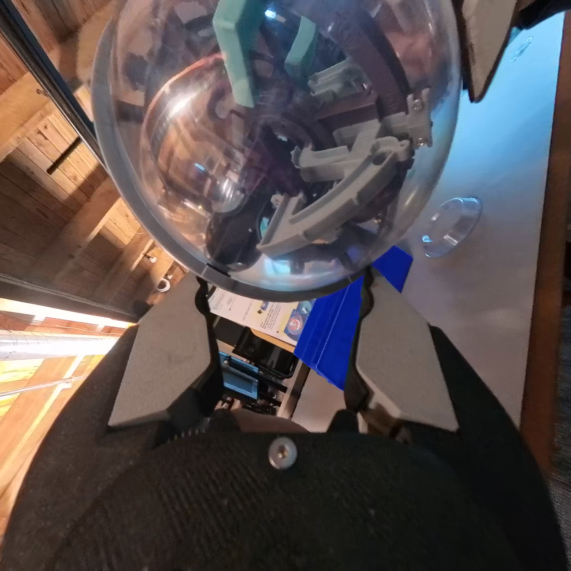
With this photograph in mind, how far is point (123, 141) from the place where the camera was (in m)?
0.08

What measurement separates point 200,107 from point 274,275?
0.06 meters

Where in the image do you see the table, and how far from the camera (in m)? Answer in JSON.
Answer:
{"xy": [482, 309], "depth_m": 0.276}

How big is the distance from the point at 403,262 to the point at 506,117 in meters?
0.28

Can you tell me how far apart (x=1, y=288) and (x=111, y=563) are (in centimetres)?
314.6

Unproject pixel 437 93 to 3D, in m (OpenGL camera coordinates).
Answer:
(0.053, 0.067, -0.083)

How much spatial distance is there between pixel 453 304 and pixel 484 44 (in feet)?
0.99

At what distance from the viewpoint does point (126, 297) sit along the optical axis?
4.85m

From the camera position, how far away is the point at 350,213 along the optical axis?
7.8 centimetres

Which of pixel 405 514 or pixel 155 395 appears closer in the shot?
pixel 405 514

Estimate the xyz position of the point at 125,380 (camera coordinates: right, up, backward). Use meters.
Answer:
(-0.045, -0.027, -0.068)

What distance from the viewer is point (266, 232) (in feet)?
0.28

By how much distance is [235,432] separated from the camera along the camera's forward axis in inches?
2.10

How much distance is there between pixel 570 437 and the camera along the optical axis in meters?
0.69

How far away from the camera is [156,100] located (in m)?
0.08

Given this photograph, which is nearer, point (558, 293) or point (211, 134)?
point (211, 134)

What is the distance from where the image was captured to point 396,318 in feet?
0.30

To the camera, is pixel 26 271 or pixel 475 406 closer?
pixel 475 406
